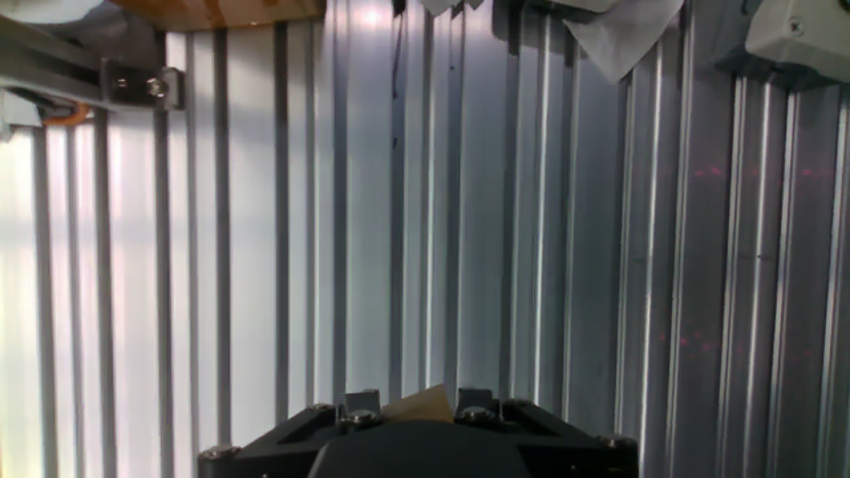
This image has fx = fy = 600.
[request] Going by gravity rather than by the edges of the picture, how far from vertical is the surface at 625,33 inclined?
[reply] ~85 deg.
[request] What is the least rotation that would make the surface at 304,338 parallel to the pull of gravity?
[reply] ~90 deg.
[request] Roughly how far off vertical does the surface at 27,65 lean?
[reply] ~0 deg.
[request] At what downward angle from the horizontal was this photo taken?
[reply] ~85 deg.
